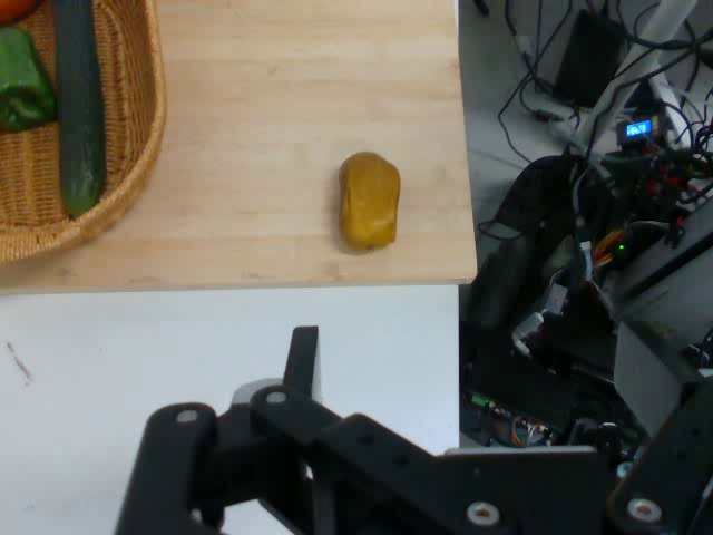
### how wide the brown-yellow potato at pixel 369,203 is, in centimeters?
About 5.3 centimeters

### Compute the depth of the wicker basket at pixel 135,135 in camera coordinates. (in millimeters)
About 646 millimeters

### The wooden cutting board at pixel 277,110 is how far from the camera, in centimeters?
About 66.9 centimeters

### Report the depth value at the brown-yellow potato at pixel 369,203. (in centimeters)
About 59.2 centimeters

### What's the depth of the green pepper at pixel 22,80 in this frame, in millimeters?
About 598 millimeters

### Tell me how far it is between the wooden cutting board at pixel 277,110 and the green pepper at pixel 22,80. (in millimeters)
About 227 millimeters

